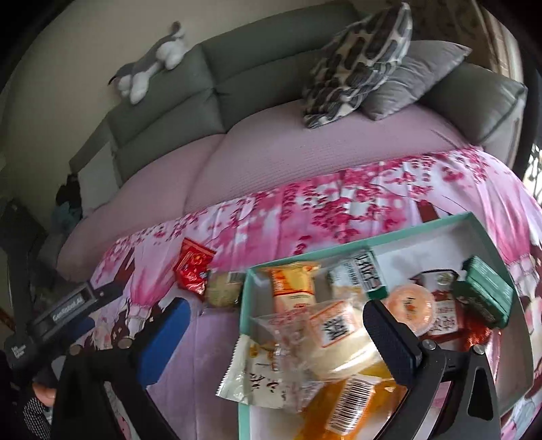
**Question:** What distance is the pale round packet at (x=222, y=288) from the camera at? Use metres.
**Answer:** 0.247 metres

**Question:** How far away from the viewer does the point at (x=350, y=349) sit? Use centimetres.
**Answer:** 11.4 centimetres

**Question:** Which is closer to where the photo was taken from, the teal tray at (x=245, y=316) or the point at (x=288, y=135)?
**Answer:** the teal tray at (x=245, y=316)

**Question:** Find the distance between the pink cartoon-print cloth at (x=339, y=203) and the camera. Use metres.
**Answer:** 0.293 metres

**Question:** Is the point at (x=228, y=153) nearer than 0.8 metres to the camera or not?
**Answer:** yes

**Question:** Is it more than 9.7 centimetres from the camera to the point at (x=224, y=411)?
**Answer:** yes

